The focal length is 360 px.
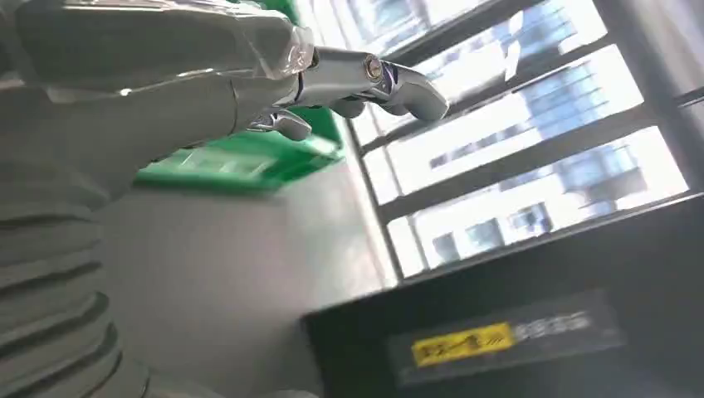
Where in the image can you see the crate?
(242, 162)

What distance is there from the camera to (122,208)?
26.0cm
